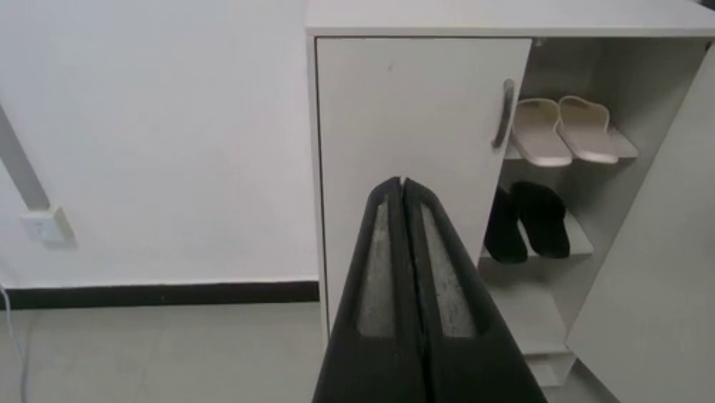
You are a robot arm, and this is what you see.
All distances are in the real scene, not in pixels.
The distance of the spot at pixel 90,287 from the spot at pixel 79,356 is about 17 centimetres.
Going straight from the spot at pixel 194,320 to the spot at pixel 226,249 covers 23 centimetres.
Measured from the camera, the spot at pixel 226,249 is 113 centimetres away.
Relative to the camera, the spot at pixel 19,157 sits at a depth of 94 centimetres.
The distance between the camera and the spot at pixel 79,356 comes out to 113 centimetres.
The estimated distance from the spot at pixel 193,273 to the spot at pixel 156,226 is 17 centimetres.
